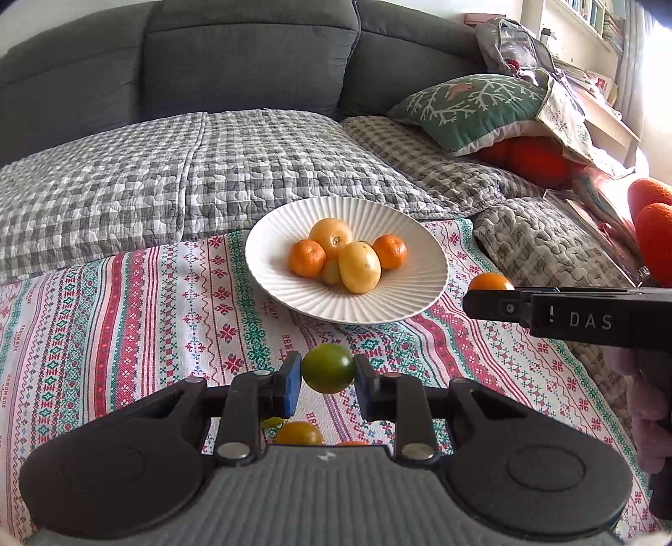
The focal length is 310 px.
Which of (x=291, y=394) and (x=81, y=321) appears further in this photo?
(x=81, y=321)

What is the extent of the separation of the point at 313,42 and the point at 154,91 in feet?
1.447

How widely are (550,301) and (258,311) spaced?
242 mm

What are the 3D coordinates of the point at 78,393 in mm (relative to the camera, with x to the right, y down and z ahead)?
(-217, 93, 197)

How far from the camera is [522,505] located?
3.7 centimetres

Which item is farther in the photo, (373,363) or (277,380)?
(373,363)

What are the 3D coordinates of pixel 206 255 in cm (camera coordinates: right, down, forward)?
(-13.8, -3.6, 33.8)

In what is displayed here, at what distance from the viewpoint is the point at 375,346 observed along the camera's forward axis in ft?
0.865

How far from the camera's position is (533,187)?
510 millimetres

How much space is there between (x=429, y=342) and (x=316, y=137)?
0.475 m

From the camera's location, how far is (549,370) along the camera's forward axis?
0.261 metres

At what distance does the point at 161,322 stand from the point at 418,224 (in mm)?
304

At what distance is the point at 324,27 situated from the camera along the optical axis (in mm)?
622

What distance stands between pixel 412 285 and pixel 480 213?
22.1 cm

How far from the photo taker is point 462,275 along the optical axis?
0.362 meters

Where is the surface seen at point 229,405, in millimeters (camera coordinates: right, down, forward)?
(-27, 33, 81)

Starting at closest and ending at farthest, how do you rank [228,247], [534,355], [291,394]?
1. [291,394]
2. [534,355]
3. [228,247]

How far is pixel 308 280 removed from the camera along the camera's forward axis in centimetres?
31.8

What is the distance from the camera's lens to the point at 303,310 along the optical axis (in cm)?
25.0

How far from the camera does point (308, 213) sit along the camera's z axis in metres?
0.377

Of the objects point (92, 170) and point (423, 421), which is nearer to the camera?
point (423, 421)

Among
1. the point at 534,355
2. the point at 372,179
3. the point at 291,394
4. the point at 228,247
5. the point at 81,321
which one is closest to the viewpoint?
the point at 291,394

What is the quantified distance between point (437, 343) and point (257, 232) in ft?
0.709
